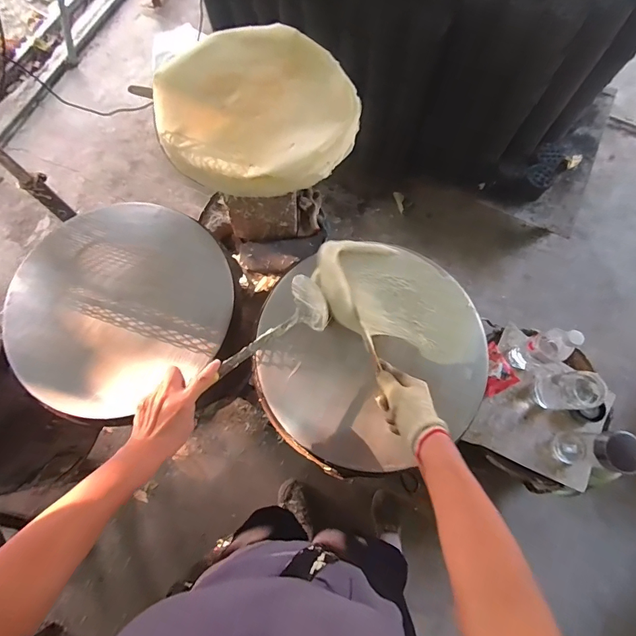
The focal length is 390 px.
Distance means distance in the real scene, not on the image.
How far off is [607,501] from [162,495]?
5.215 ft

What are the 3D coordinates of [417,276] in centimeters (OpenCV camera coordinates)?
(18.1, -7.6, 70.5)

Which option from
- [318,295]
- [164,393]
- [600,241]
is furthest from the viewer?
[600,241]

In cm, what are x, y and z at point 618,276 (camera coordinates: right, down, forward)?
(133.6, -18.8, 172.5)

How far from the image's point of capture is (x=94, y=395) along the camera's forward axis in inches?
25.23

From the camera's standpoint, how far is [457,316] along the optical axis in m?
0.67

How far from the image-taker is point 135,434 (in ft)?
1.61

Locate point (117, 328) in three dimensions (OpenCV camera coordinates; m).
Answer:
(-0.346, 0.018, 0.661)

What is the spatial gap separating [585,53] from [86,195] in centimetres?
180.7

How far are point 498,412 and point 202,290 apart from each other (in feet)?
2.42

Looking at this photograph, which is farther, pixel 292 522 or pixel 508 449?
pixel 292 522

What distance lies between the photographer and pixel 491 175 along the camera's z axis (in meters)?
1.47

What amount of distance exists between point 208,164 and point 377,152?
1.04 m

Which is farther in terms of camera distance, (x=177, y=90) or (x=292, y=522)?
(x=292, y=522)

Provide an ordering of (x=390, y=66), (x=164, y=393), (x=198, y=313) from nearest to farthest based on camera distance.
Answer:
(x=164, y=393), (x=198, y=313), (x=390, y=66)

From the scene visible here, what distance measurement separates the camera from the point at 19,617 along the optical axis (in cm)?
36.0

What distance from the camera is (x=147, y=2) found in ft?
6.60

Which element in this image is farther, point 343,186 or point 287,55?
point 343,186

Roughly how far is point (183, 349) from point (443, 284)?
1.569 ft

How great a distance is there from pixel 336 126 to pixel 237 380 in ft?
2.22

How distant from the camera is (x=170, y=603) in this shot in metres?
0.31

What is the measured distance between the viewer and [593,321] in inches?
62.53

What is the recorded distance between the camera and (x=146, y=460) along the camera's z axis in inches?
18.28
